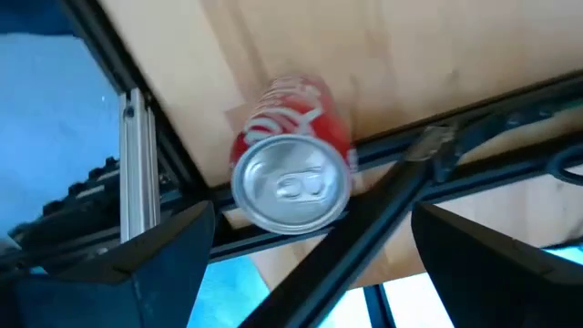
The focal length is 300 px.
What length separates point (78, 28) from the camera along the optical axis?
233mm

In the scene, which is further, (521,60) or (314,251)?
(521,60)

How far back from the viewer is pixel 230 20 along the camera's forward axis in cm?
22.1

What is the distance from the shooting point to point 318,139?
0.434 feet

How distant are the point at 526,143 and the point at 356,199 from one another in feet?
0.499

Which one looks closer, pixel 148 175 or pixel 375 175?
pixel 148 175

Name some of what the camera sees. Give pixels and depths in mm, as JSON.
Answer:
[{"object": "black frame rail", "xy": [365, 227], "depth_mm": 159}, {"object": "red can", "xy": [291, 173], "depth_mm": 140}]

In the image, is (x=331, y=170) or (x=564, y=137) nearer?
(x=331, y=170)

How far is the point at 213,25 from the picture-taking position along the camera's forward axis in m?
0.223

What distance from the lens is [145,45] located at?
0.235m

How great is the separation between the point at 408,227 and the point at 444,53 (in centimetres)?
16.8

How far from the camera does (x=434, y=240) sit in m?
0.100

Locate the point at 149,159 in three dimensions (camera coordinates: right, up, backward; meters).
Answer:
(-0.114, 0.004, -0.235)

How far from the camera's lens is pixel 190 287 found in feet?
0.273

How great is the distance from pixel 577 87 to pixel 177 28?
0.999ft

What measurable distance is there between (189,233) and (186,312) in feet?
0.073

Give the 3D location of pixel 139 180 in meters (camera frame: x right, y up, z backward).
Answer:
(-0.113, -0.012, -0.218)

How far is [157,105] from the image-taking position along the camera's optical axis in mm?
257
